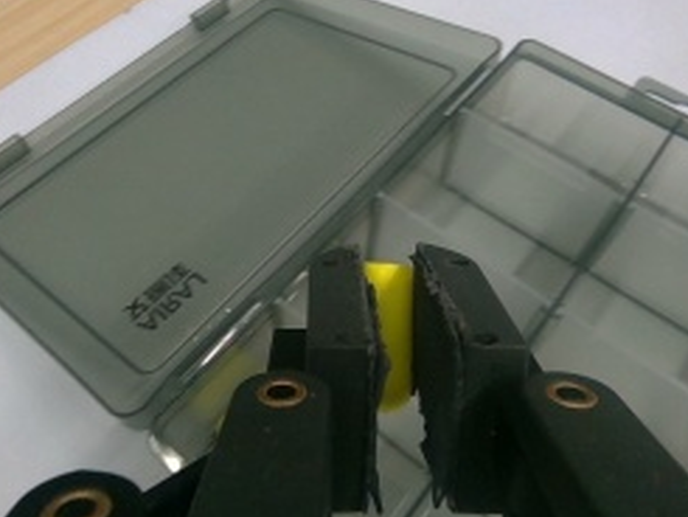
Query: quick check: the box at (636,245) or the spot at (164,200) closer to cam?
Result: The box at (636,245).
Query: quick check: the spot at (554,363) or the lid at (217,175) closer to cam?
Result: The spot at (554,363).
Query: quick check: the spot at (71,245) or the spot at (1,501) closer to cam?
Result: The spot at (1,501).
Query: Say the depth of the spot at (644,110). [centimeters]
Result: ~21.8 centimetres.
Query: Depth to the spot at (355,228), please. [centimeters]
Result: ~20.1 centimetres.
